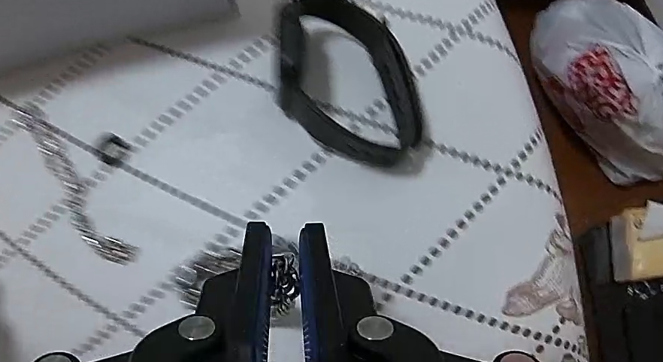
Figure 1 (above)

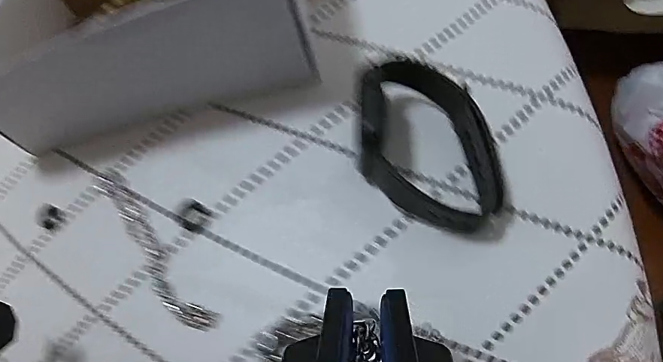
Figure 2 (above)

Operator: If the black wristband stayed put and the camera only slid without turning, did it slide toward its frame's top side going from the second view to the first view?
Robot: No.
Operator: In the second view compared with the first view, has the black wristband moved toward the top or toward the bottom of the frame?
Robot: Toward the bottom.
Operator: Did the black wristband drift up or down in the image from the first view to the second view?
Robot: Down.
